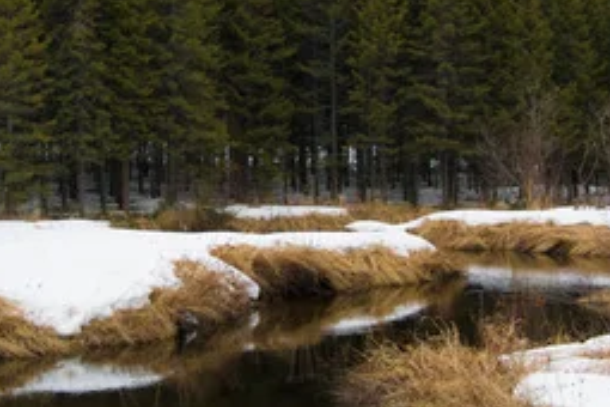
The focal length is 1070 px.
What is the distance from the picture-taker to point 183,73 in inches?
1538

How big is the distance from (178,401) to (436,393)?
390 cm

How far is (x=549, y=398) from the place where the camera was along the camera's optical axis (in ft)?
41.5

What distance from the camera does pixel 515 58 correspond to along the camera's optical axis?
4518 cm

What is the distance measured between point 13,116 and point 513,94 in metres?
20.8

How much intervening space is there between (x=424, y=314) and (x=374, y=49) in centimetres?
2292

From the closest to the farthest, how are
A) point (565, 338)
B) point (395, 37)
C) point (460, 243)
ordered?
1. point (565, 338)
2. point (460, 243)
3. point (395, 37)

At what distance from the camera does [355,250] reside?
1035 inches

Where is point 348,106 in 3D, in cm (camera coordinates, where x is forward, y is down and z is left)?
(4606, -419, -185)

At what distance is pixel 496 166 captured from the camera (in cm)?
4341

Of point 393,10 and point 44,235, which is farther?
point 393,10

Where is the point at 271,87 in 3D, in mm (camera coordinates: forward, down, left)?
(44823, -4893, 1417)

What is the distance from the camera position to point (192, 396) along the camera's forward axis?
50.7ft

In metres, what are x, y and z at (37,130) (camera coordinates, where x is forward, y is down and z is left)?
(34.57, -2.38, 8.78)

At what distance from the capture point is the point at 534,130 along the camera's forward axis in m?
38.2

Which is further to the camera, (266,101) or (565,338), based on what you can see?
(266,101)

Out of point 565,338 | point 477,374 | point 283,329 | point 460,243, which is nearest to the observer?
point 477,374

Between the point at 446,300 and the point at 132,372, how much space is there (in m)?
9.00

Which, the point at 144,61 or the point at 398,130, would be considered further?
the point at 398,130

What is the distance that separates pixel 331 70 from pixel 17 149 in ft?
50.6

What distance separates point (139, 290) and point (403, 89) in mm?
25865

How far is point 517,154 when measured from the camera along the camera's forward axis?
1584 inches

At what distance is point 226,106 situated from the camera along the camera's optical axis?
41056 millimetres
